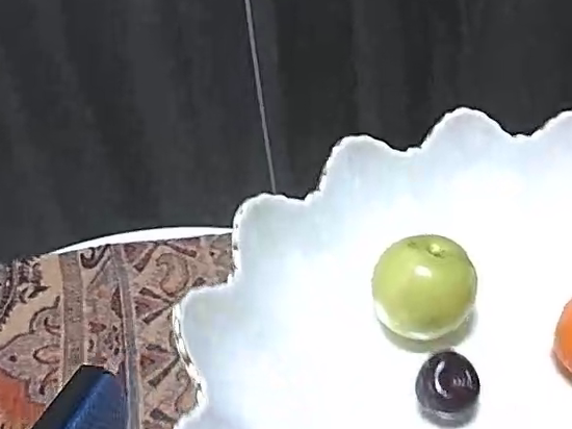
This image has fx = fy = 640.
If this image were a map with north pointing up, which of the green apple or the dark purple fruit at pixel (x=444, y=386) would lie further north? The green apple
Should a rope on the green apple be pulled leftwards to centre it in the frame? Yes
